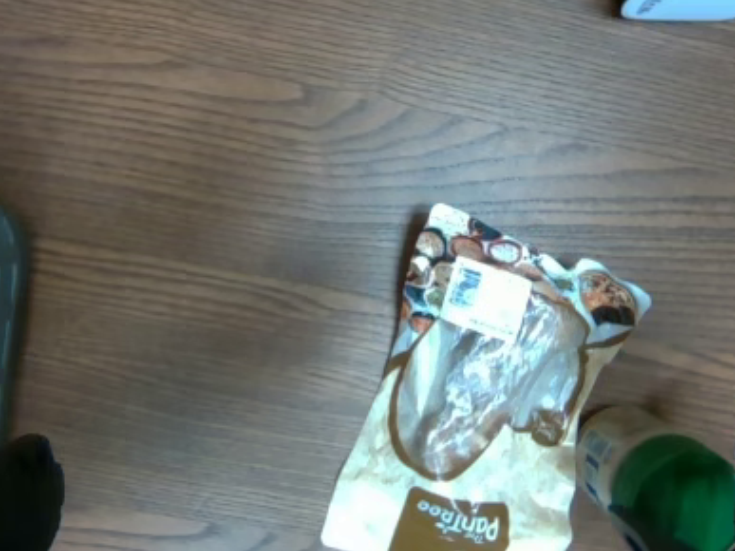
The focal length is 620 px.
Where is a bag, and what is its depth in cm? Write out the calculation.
Pixel: (454, 489)
Endpoints: (386, 375), (573, 438)
Size in the image = √((573 - 386)² + (438 - 375)²) = 197 px
True size ≈ 12.8 cm
Distance = focal length · true size / size in the image = 620 · 12.8 / 197 = 40.3 cm
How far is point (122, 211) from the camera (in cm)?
38.1
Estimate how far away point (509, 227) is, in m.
0.400
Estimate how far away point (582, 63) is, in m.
0.400
